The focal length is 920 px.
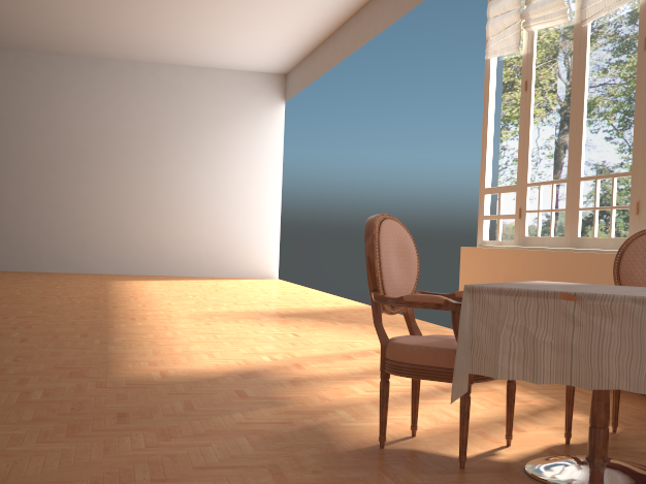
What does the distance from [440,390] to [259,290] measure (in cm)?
903

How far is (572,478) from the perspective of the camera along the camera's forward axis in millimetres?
3107

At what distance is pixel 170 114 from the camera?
57.4ft

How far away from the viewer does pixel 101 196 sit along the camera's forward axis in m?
17.2

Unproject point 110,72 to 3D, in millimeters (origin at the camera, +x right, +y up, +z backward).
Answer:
(-3924, 3134, -17253)

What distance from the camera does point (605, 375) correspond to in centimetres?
285

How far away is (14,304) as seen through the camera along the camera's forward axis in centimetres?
966

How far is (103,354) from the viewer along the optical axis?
605cm

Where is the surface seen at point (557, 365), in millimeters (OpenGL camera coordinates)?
(765, -404, -2943)

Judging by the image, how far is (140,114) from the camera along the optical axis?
1738cm

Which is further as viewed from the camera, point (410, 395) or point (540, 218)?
point (540, 218)

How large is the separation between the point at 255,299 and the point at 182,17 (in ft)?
15.1

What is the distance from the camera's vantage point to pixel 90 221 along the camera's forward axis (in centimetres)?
1720

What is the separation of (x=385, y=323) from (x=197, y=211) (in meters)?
9.15

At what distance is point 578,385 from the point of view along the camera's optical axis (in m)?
2.91

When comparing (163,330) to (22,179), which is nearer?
(163,330)

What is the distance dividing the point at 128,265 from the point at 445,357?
1461cm

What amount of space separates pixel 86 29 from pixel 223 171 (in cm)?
399

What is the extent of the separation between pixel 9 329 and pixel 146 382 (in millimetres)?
2776

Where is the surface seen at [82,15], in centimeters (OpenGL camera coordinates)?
(-359, 337, -1394)

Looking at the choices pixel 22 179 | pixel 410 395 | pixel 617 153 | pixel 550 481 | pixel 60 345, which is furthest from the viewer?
pixel 22 179

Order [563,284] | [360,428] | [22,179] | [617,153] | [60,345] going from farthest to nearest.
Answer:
[22,179] → [60,345] → [617,153] → [360,428] → [563,284]

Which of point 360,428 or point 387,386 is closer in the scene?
point 387,386
